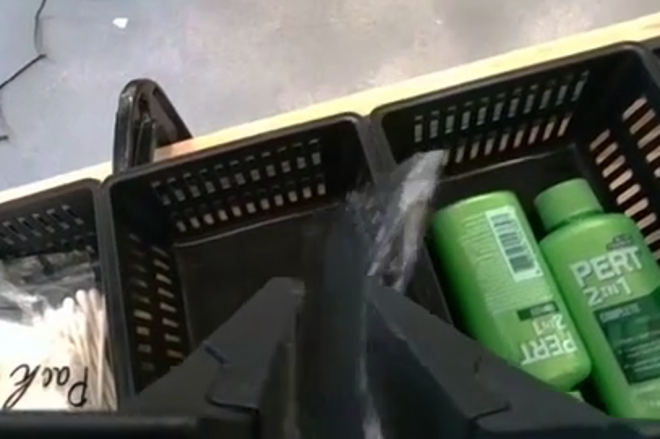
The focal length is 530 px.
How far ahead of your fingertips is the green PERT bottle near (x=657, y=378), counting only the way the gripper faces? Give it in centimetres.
6 centimetres
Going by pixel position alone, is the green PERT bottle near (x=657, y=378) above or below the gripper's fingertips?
below
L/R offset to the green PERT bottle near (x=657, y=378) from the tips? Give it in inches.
5 inches right
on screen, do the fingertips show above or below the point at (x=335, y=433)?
above
